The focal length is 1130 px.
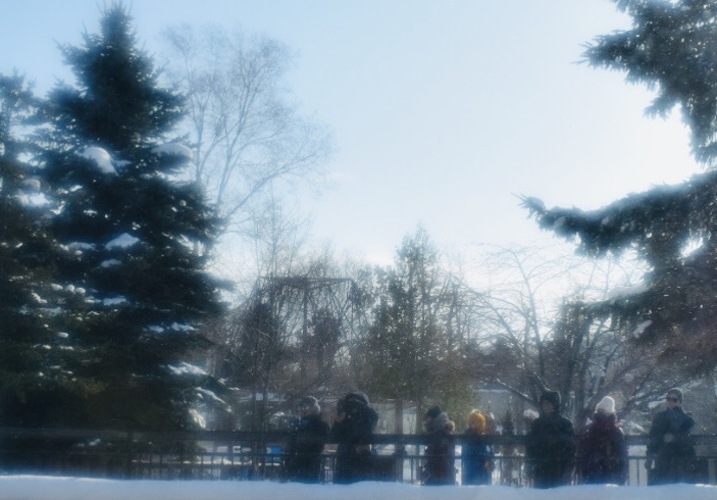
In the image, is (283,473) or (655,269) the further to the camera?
(655,269)

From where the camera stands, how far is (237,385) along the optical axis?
3416 cm

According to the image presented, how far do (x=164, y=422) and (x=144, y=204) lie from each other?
392 cm

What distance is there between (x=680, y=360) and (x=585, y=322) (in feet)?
6.67

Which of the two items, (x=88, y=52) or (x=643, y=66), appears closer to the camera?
(x=643, y=66)

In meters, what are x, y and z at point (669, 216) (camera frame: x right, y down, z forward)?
(4.66, -0.50, 16.57)

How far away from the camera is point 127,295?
20.2 m

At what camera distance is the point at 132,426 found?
19120 millimetres

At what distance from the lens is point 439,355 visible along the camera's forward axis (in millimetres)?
31721

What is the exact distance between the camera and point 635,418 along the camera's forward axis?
125 feet

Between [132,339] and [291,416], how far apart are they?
1699cm

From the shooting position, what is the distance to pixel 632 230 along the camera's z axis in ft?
54.9

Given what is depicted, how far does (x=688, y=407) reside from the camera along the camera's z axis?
45958 millimetres

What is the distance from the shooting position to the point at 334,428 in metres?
12.3

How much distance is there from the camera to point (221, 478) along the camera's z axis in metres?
12.0

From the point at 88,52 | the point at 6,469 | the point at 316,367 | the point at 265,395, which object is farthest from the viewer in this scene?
the point at 316,367

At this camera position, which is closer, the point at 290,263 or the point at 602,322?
the point at 602,322

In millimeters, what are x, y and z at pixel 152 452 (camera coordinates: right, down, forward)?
(-2178, 2154, 12204)

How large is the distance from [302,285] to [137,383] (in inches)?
683

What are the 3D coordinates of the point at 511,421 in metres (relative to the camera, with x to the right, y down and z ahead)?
(3.21, 3.61, 23.45)

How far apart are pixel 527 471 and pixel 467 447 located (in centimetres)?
98

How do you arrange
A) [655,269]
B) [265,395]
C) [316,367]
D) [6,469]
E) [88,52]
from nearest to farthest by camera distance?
[6,469] < [655,269] < [88,52] < [265,395] < [316,367]

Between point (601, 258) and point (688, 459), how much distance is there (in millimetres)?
5105
